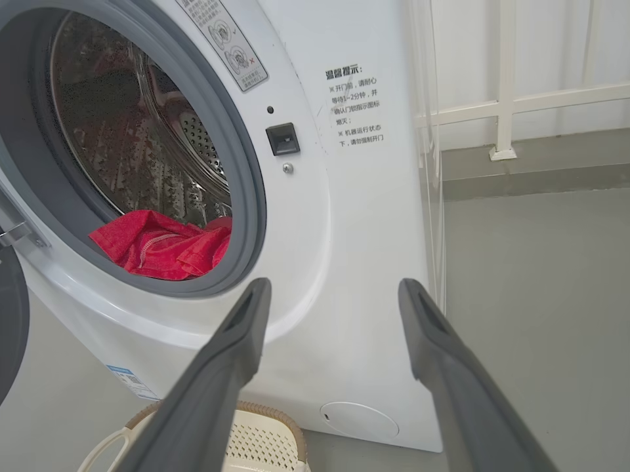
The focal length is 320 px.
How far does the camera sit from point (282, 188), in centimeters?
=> 25.7
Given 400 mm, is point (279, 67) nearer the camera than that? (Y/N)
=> Y.
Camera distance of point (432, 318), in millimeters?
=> 82
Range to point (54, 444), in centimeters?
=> 60.0
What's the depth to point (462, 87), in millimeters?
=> 855
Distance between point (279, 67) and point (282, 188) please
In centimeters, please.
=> 8.8
